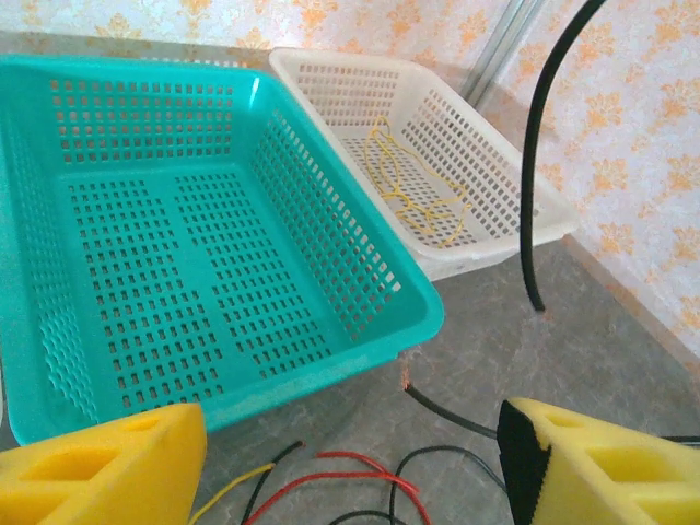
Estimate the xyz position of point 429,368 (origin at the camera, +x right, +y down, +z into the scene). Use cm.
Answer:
(8.1, 10.0, 41.1)

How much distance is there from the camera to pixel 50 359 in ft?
0.751

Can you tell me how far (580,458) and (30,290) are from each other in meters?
0.269

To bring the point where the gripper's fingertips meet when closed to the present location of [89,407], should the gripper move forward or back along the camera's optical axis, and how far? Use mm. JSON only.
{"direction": "forward", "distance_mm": 174}

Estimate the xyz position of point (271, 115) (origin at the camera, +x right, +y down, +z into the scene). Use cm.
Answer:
(-7.8, -15.9, 46.0)

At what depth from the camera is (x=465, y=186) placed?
58.6 centimetres

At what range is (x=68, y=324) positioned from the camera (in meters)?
0.294

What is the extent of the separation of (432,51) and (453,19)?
0.169 feet

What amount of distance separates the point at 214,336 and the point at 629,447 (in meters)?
0.326

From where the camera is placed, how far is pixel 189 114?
0.446 m

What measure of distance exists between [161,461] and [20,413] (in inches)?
6.38

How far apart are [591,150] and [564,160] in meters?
0.041

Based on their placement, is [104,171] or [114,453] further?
[104,171]

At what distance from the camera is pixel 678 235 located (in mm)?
572

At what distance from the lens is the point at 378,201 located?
37.9cm

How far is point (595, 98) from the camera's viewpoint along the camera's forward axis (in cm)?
61.8

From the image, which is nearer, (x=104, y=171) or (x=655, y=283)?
(x=104, y=171)

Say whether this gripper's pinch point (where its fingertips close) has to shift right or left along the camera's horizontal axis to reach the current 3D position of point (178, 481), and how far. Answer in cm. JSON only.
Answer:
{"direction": "left", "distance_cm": 3.3}

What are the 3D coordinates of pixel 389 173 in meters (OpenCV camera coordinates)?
(0.063, -0.125, 0.598)

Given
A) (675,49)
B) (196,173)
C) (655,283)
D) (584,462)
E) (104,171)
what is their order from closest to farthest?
(584,462)
(104,171)
(196,173)
(675,49)
(655,283)

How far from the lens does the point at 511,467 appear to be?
87 millimetres

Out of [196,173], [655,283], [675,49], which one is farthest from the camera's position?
[655,283]

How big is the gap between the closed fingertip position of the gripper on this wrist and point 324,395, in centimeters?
27.4

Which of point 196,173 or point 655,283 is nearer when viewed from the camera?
point 196,173

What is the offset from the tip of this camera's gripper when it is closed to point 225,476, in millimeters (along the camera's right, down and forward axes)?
(-83, 112, 201)

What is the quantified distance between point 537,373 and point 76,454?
0.462 m

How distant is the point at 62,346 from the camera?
25.9 centimetres
